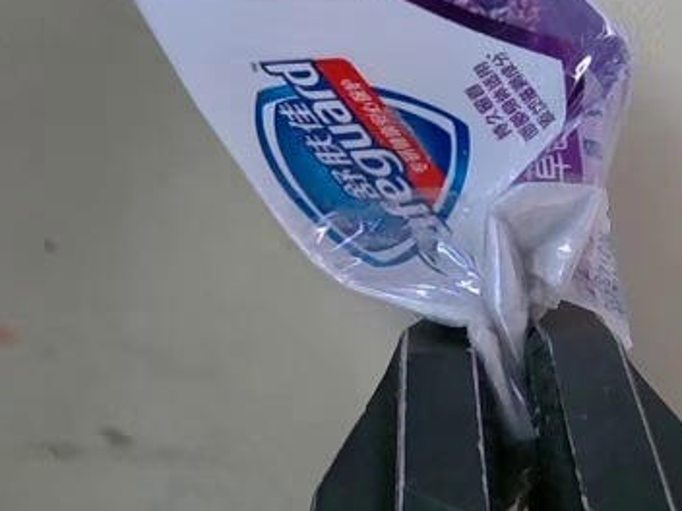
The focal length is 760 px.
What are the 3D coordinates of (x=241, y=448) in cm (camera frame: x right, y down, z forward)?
(-1.7, 3.3, 13.3)

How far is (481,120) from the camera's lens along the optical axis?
10.8 centimetres

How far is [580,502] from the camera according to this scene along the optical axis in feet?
0.193

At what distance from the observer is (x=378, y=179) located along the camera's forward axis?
0.108m

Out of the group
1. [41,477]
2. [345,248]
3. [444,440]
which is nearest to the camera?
[444,440]

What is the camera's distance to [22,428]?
0.136 m

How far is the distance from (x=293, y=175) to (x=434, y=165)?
21 mm

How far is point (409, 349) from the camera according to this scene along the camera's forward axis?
8.0 centimetres

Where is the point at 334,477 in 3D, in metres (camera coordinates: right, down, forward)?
(-0.001, 0.020, 0.067)

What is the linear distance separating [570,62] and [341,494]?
77 mm

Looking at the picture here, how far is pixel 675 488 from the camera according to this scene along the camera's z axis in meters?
0.060

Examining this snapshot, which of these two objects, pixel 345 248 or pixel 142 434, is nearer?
pixel 345 248

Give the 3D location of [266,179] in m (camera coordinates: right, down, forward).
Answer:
(-0.011, -0.011, 0.114)

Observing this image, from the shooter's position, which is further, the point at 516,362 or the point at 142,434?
the point at 142,434

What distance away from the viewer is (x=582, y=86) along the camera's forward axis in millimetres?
110

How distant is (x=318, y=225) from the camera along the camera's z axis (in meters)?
0.108

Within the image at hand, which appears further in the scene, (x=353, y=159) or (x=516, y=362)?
(x=353, y=159)

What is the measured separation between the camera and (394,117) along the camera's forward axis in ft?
0.368

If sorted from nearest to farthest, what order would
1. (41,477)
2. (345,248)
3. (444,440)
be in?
(444,440)
(345,248)
(41,477)

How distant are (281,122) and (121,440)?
0.204ft

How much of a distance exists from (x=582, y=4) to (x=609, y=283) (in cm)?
5.1
